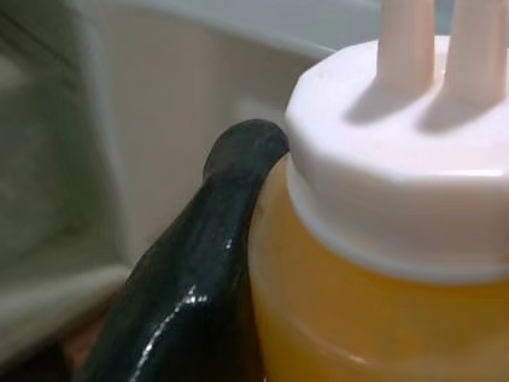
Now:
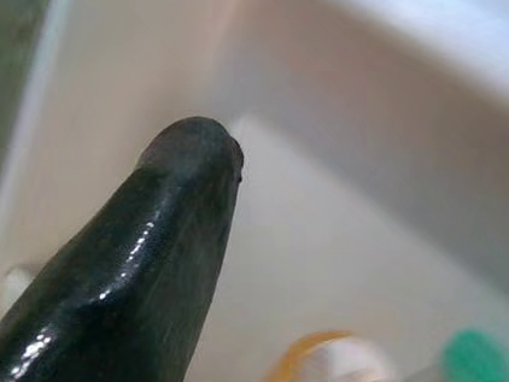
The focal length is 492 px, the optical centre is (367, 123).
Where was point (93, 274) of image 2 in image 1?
on the gripper
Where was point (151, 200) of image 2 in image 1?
on the gripper
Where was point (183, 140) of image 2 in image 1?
on the gripper
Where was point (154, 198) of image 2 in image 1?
on the gripper
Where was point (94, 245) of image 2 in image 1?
on the gripper
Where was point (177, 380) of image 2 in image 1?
on the gripper
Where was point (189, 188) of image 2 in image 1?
on the gripper
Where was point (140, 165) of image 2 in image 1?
on the gripper
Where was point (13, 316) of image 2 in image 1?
on the gripper
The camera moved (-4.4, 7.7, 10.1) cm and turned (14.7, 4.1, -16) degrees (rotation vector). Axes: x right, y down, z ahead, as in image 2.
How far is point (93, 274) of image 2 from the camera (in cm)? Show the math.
Match in image 1: it moves with the camera, so can't triangulate
Depth ≈ 5.9 cm
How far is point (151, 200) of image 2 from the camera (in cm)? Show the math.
Match in image 1: it moves with the camera, so can't triangulate
Depth ≈ 6.5 cm
